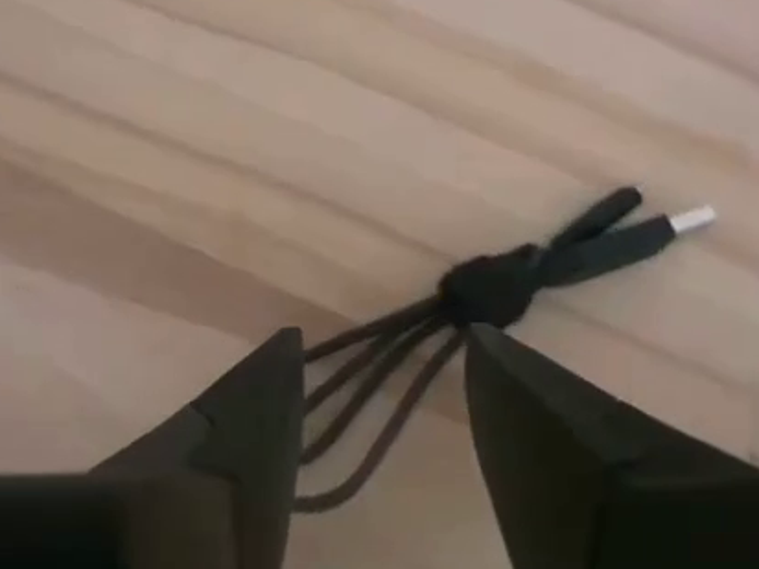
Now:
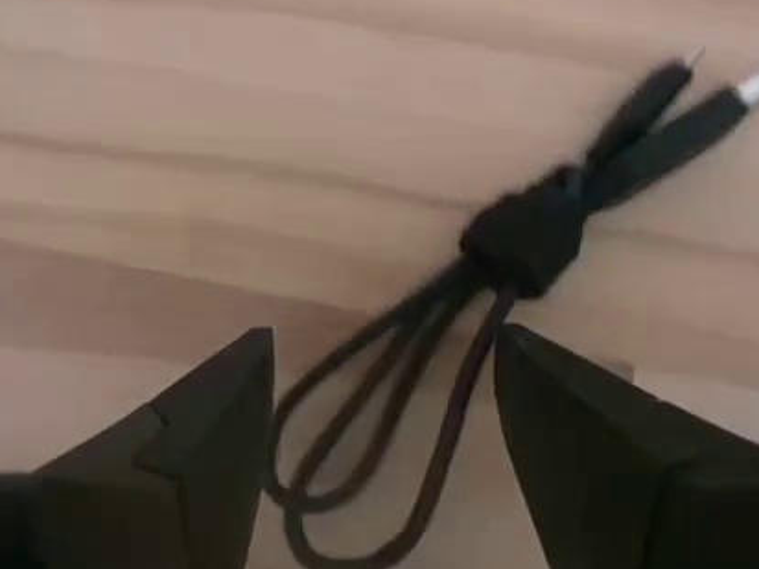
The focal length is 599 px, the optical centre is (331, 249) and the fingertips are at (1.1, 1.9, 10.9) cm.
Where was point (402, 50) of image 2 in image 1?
[423, 124]
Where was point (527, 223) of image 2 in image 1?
[492, 282]
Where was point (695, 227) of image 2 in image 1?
[621, 317]
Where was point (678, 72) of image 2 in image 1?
[632, 196]
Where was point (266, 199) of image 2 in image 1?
[295, 215]
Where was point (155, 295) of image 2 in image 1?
[194, 270]
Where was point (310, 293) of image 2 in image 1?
[312, 296]
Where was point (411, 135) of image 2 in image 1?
[417, 191]
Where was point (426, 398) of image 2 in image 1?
[383, 399]
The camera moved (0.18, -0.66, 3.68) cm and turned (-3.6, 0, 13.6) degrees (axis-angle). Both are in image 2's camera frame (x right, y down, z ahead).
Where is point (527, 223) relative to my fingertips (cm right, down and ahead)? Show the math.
In image 1: (492, 282)
Lens distortion: small
Without the rotation = (492, 282) rotated by (3.6, 0, -13.6) degrees = (491, 206)
Parallax in x = 491 − 527 = -36 px
Pixels from centre = 491 − 331 = 160 px
Depth = (focal length × move right − pixels from centre × move ahead) / parallax = (599 × 0.18 − 160 × 3.68) / (-36) = (107.82 − 588.8) / (-36) = -480.98 / (-36) = 13.4 cm
Right of the camera = (x − centre x) × depth / focal length = (527 − 331) × 13.4 / 599 = 4.4 cm
Down from the camera = (y − centre y) × depth / focal length = (223 − 249) × 13.4 / 599 = -0.6 cm
Offset = (right, down, depth) − fingertips = (4.4, -0.6, 13.4) − (1.1, 1.9, 10.9) = (3.3, -2.5, 2.5) cm
Is that point where the fingertips would close? no
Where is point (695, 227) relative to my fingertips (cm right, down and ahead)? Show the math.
In image 1: (621, 317)
Lens distortion: small
Without the rotation = (621, 317) rotated by (3.6, 0, -13.6) degrees = (624, 210)
Parallax in x = 624 − 695 = -71 px
Pixels from centre = 624 − 331 = 293 px
Depth = (focal length × move right − pixels from centre × move ahead) / parallax = (599 × 0.18 − 293 × 3.68) / (-71) = (107.82 − 1078.24) / (-71) = -970.42 / (-71) = 13.7 cm
Right of the camera = (x − centre x) × depth / focal length = (695 − 331) × 13.7 / 599 = 8.3 cm
Down from the camera = (y − centre y) × depth / focal length = (227 − 249) × 13.7 / 599 = -0.5 cm
Offset = (right, down, depth) − fingertips = (8.3, -0.5, 13.7) − (1.1, 1.9, 10.9) = (7.2, -2.4, 2.8) cm
Is that point where the fingertips would close? no
